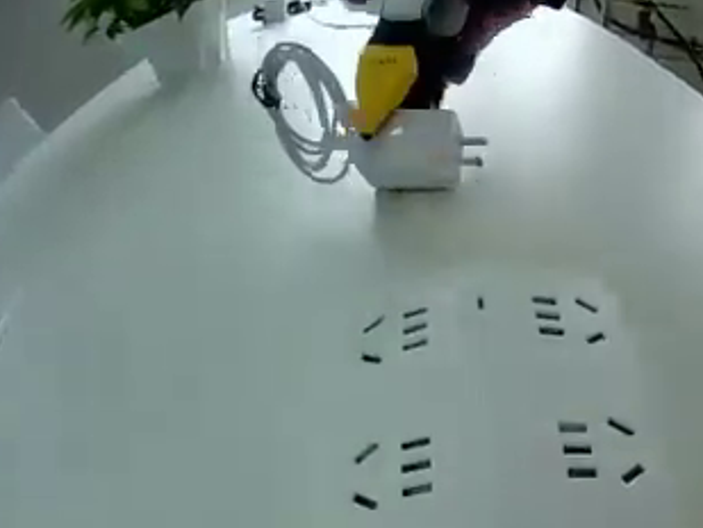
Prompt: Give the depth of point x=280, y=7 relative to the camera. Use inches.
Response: 41.0 in

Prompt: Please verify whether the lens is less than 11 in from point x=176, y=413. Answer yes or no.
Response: yes

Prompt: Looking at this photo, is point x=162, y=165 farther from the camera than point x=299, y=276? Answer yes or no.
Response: yes

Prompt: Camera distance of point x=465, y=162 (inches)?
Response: 11.0 in

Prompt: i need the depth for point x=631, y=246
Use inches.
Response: 7.7 in

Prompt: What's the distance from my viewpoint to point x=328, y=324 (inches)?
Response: 7.9 in

